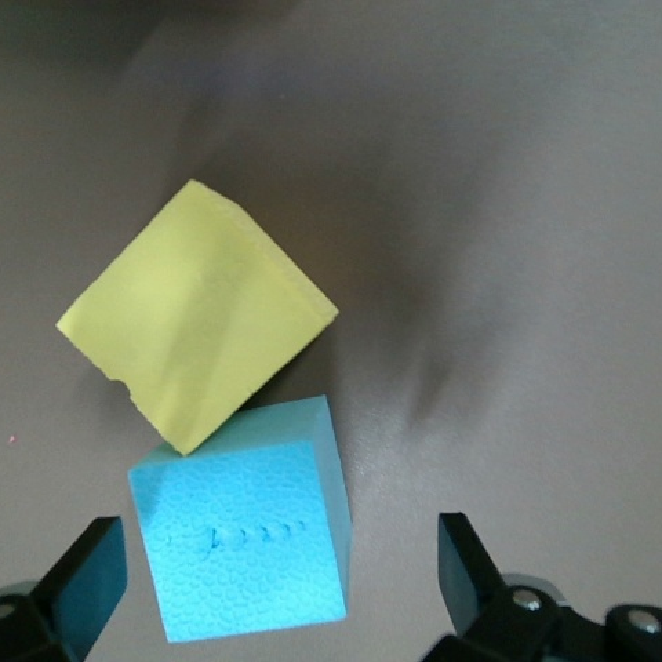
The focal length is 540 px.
Which way should you move, and how far in each direction, so you point directly at the light blue cube @ (244, 538)? (Unit: mm) Answer in a sentence.

For the TCP to aim directly at the light blue cube @ (244, 538), the required in-plane correction is 12 mm left and 3 mm down.

Is the yellow cube @ (197, 331) to the gripper's left or to its right? Answer in a sentence.

The lateral correction needed for the yellow cube @ (197, 331) is to the left.

How far above or below the gripper's pointing line does the yellow cube @ (197, 331) sit in the in-hand camera? (Unit: mm) Answer in a sentence.

The tool-frame vertical offset from the gripper line to the yellow cube @ (197, 331) comes out to 60 mm up.

